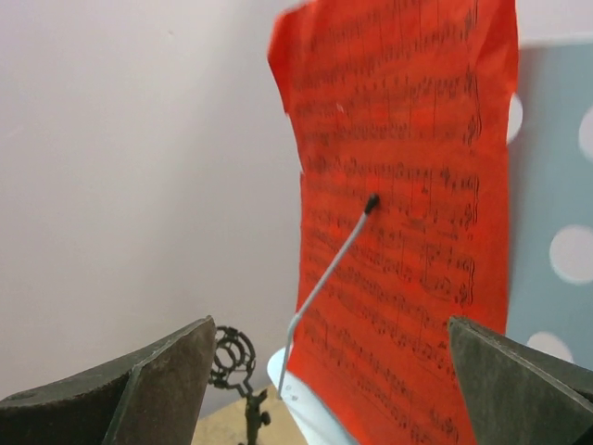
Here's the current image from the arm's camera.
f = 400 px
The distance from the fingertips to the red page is 13.8 cm.
